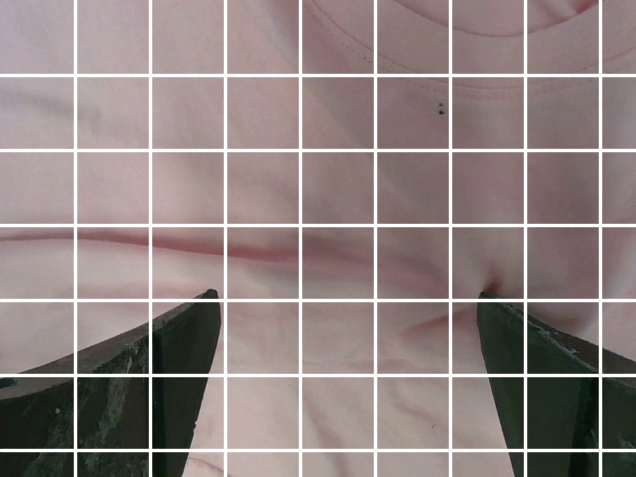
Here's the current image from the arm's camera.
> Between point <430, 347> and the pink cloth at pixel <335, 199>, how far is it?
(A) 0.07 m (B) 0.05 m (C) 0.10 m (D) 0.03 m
(A)
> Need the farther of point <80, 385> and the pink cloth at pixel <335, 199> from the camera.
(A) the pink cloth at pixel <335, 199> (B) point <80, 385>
(A)
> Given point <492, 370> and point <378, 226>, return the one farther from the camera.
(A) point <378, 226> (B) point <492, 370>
(A)
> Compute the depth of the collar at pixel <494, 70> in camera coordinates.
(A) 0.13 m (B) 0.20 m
(A)
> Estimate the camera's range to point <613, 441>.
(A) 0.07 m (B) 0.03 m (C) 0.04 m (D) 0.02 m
(A)
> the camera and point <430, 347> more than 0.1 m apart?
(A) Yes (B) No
(A)
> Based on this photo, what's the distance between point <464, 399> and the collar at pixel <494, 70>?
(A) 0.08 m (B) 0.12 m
(B)
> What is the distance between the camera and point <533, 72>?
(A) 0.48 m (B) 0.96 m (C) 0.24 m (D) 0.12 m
(D)
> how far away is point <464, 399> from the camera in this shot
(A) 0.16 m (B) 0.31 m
(A)
